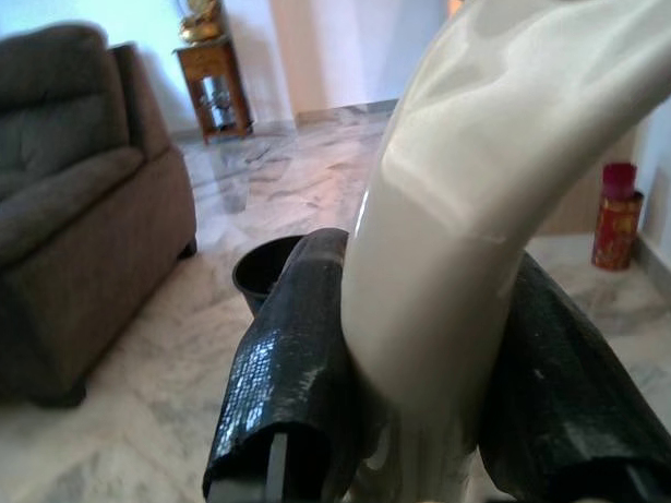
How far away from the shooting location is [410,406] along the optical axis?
0.061m

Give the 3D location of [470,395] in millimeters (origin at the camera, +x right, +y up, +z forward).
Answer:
(19, -20, 62)

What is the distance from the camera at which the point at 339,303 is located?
0.213 ft

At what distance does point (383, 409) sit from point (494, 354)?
0.017 m

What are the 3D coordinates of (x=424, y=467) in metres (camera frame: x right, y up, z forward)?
(0.014, -0.033, 0.068)

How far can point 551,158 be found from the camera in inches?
2.61

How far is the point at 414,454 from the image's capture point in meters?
0.066

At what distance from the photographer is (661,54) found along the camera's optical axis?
0.059 metres

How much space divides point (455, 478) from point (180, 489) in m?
1.118

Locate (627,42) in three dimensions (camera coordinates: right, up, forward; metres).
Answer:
(0.040, 0.028, 0.060)

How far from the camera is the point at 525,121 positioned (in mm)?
67

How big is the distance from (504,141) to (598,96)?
0.044 ft

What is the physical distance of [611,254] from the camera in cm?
131.0

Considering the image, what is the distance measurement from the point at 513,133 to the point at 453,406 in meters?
0.042

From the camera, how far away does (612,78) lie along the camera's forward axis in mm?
61

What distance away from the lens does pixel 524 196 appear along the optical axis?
0.228 ft

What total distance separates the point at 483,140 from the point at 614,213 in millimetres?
1399
